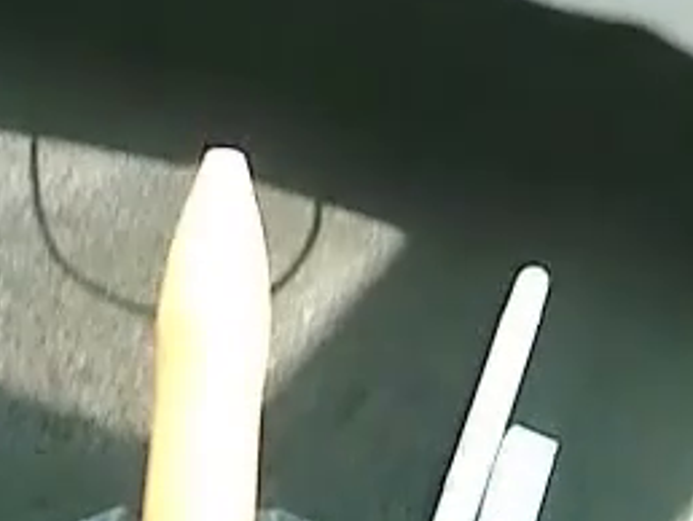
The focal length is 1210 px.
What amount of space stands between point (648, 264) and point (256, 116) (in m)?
0.149

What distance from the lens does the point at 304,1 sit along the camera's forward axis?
0.462 m

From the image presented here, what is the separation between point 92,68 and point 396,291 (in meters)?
0.133

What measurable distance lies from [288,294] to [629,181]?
0.451 feet

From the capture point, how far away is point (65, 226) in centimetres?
40.1

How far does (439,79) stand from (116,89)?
0.388 ft

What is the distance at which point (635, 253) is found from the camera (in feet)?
1.441

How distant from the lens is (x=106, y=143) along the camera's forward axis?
41.9 cm

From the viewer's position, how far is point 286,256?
0.412 meters

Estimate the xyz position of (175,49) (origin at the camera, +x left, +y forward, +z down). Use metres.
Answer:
(0.062, 0.442, -0.076)

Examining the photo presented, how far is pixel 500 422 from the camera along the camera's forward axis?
15.58 inches

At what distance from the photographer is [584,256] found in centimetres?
43.5

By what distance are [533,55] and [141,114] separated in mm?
151

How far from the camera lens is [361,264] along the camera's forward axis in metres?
0.416

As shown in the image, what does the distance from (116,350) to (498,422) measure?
126mm

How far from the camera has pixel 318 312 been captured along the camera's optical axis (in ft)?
1.327

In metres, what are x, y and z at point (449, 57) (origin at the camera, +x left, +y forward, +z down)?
(-0.038, 0.463, -0.075)

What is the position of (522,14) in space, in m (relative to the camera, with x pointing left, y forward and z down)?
(-0.067, 0.477, -0.093)
